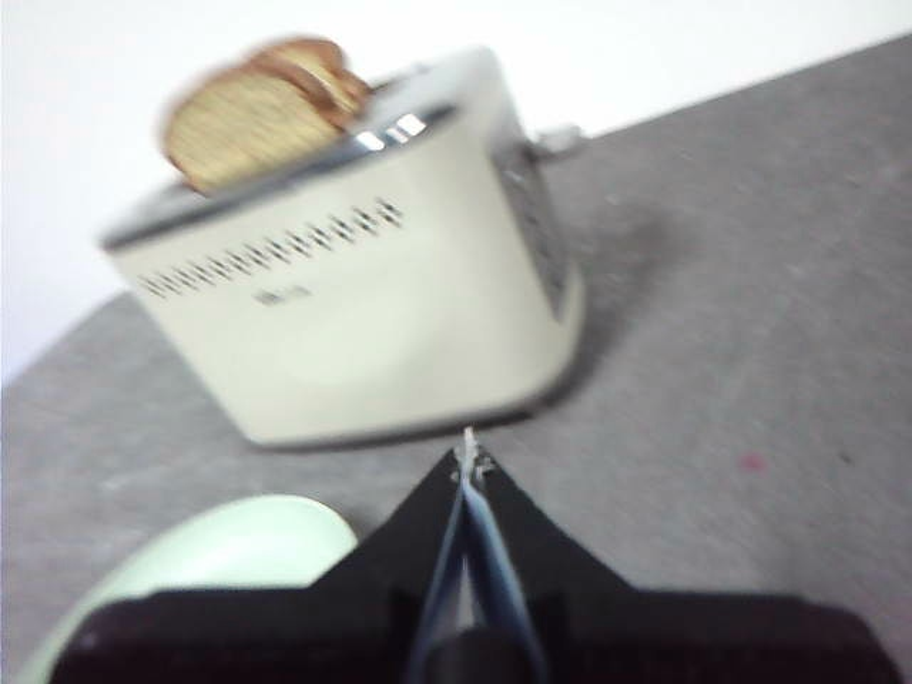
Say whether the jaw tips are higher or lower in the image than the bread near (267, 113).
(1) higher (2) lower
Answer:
2
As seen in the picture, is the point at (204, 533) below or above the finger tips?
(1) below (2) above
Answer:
1
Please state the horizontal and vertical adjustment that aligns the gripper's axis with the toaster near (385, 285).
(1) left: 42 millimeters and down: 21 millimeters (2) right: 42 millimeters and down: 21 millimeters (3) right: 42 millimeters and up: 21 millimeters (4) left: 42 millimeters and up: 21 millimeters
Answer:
1
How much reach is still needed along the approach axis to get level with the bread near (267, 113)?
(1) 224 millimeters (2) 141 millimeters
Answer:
1
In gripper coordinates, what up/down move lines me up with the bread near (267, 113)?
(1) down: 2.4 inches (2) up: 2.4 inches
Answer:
2
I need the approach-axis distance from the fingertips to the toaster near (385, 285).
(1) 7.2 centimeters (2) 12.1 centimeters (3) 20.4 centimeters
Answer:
3
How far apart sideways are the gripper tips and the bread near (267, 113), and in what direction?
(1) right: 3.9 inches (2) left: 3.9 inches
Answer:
2
